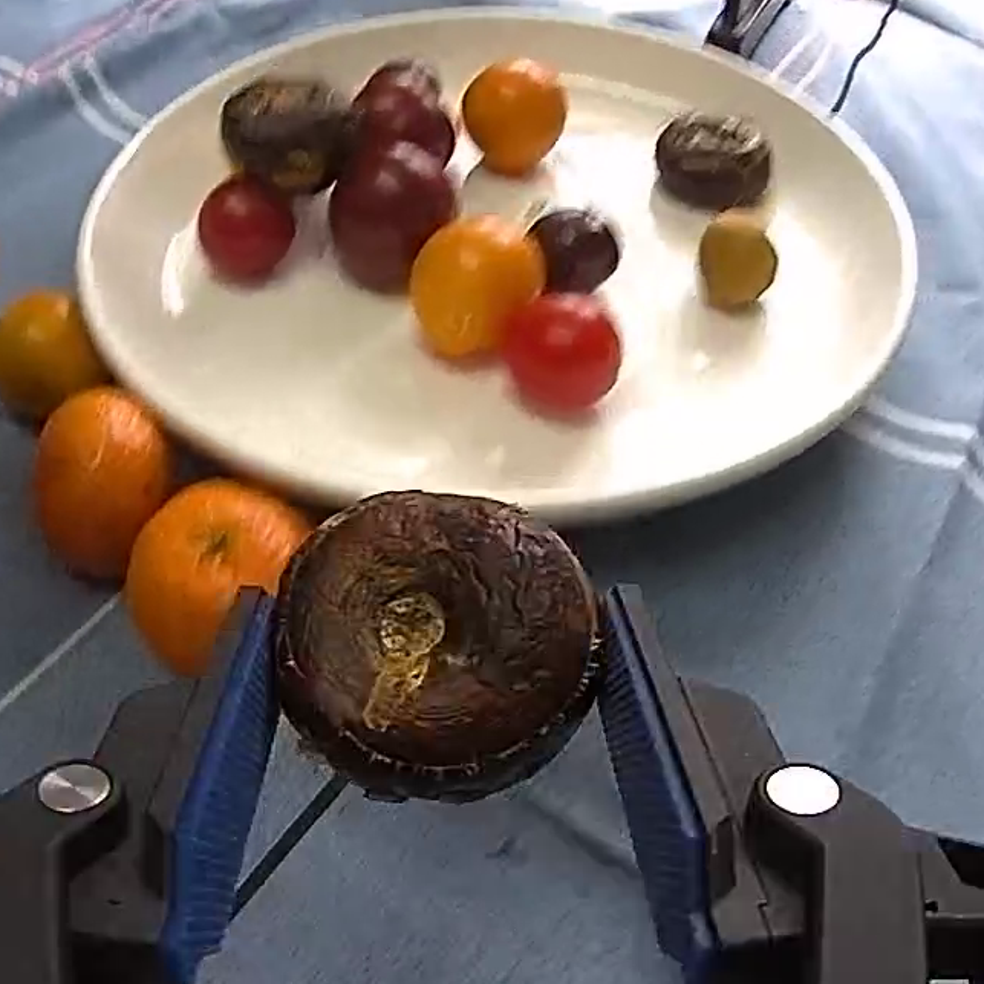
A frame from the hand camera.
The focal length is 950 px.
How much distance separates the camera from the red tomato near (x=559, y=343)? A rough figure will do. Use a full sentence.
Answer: The camera depth at the red tomato near (x=559, y=343) is 235 mm.
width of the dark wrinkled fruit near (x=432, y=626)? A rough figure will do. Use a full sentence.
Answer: The span of the dark wrinkled fruit near (x=432, y=626) from edge to edge is 38 mm.
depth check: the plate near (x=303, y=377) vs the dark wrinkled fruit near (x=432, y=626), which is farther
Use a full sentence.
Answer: Checking the plate near (x=303, y=377) against the dark wrinkled fruit near (x=432, y=626), the farther from the camera turns out to be the plate.
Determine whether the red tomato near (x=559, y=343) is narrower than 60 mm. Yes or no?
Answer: Yes.
